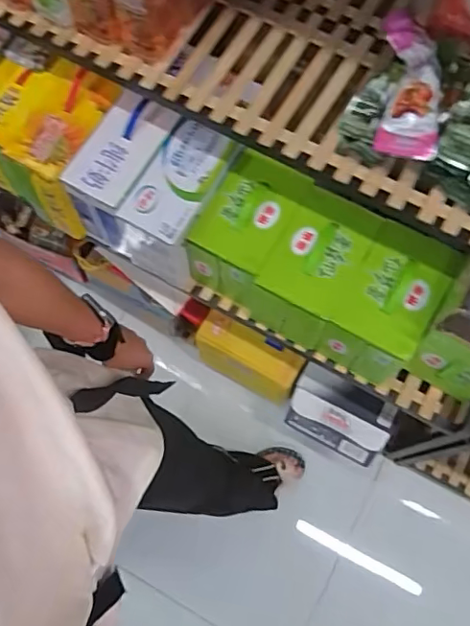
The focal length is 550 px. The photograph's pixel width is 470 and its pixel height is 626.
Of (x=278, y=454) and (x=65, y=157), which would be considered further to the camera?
(x=278, y=454)

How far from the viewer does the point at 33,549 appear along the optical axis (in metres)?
0.36

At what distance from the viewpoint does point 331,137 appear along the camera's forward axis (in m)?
0.80

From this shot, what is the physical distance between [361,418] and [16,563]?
96.9 centimetres

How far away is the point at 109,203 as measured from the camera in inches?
35.70

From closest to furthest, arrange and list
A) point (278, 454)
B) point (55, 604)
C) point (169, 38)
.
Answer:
point (55, 604) < point (169, 38) < point (278, 454)

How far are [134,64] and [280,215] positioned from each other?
0.33 meters

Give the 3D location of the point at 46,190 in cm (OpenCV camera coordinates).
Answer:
(-32.3, -20.8, 93.3)

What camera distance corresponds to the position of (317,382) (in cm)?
124.9

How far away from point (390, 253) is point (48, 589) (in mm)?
728

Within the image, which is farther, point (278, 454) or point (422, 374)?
point (278, 454)

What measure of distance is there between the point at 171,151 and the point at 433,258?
46.8 cm

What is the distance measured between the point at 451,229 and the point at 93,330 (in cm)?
50.4

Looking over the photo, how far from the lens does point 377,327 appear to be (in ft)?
2.86

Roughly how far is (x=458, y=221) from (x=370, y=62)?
11.58 inches

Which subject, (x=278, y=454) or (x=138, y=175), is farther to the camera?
(x=278, y=454)

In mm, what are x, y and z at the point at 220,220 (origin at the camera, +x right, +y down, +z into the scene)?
(-26, -156, 936)

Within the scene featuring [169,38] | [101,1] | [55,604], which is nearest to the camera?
[55,604]

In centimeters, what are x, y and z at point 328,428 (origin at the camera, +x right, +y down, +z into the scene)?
(20.5, 25.7, 121.1)

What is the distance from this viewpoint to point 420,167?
31.07 inches

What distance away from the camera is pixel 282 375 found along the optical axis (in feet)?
3.97

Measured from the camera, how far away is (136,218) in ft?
2.97

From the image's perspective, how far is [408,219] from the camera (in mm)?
796
